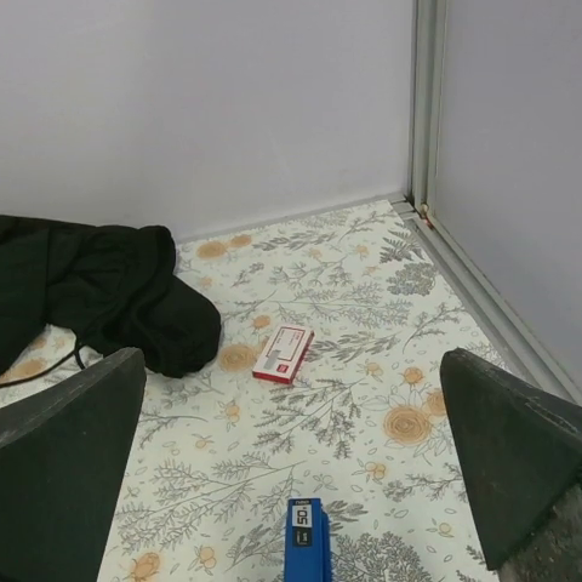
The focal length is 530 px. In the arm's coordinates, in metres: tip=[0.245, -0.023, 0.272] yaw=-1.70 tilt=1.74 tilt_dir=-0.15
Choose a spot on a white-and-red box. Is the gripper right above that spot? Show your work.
White-and-red box: pixel (280, 358)
Going straight down, the gripper lands: below the image
Error right in the image: about -0.044 m
Error up in the image: about 0.248 m
Image right, in the arm's axes = (cos(yaw), sin(yaw)) = (cos(-1.70), sin(-1.70)) = (-0.129, -0.992)
Image up, in the arm's axes = (-sin(yaw), cos(yaw)) = (0.992, -0.129)
Move = error right * image right + error up * image up = -0.044 * (-0.129, -0.992) + 0.248 * (0.992, -0.129) = (0.252, 0.012) m
New position = tip + move = (0.245, -0.023) + (0.252, 0.012) = (0.497, -0.011) m
Distance to move = sqrt(0.252^2 + 0.012^2) = 0.252 m
Lined up (within 0.02 m)? 0.252 >= 0.02, so no
